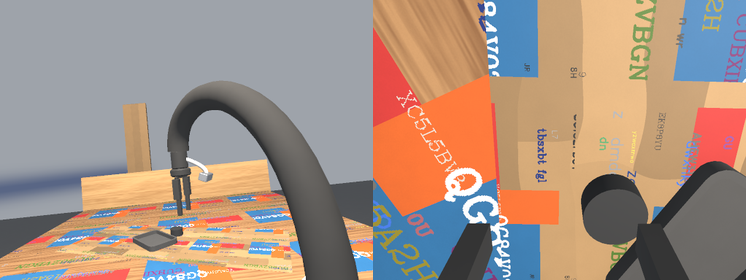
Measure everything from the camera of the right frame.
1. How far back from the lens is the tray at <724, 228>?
approx. 0.188 meters
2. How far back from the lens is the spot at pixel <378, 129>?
approx. 0.170 meters
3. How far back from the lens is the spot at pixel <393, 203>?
approx. 0.188 meters
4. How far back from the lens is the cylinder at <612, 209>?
approx. 0.164 meters
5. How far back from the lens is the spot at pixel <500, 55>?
approx. 0.154 meters
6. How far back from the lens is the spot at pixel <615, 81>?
approx. 0.158 meters
